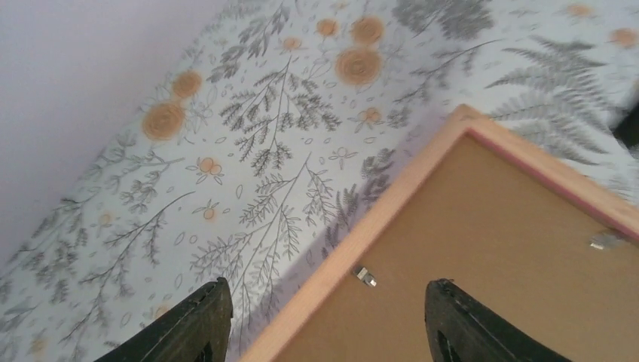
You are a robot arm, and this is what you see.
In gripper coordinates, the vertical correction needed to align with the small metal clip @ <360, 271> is 7.6 cm down.
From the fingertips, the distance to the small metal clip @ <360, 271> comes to 12.8 cm.
